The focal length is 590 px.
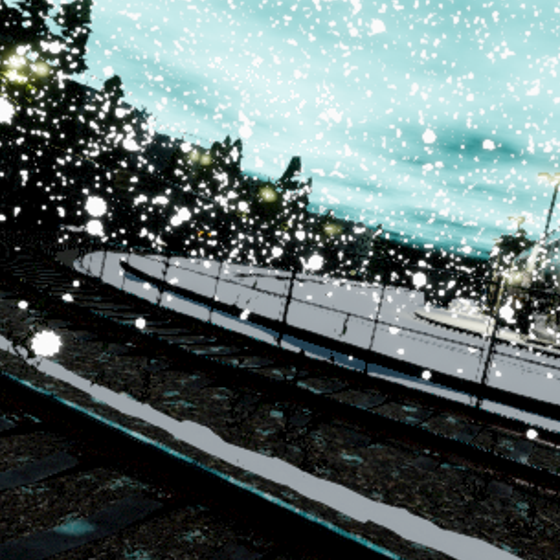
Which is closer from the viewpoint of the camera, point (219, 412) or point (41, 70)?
point (219, 412)

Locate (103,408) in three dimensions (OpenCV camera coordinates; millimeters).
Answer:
(-1602, 1217, 5653)

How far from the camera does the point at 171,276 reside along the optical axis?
22.9m

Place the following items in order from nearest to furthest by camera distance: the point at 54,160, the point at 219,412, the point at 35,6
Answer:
the point at 219,412 < the point at 54,160 < the point at 35,6

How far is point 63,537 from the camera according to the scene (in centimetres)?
311

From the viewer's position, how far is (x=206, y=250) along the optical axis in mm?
50374

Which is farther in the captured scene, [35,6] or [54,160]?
[35,6]

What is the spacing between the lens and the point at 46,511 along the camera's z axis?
338 centimetres

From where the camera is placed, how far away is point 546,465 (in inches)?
246

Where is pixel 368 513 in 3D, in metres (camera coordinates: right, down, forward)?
(0.69, 1.79, 4.35)

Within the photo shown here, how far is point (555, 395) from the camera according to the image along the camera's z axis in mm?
11608

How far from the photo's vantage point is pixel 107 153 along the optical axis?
190 feet

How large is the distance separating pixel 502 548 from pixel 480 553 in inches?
10.9

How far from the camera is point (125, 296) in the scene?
41.2 feet

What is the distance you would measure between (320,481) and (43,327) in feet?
17.4

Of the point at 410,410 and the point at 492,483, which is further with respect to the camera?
the point at 410,410

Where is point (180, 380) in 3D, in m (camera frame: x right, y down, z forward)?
(-1.10, 1.19, 6.92)

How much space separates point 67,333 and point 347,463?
4.84 metres

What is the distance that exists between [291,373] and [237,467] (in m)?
3.73

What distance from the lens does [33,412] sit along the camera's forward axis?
467cm

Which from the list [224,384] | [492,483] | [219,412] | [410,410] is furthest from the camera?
[410,410]

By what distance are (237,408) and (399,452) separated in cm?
176

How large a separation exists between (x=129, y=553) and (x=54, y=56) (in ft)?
156
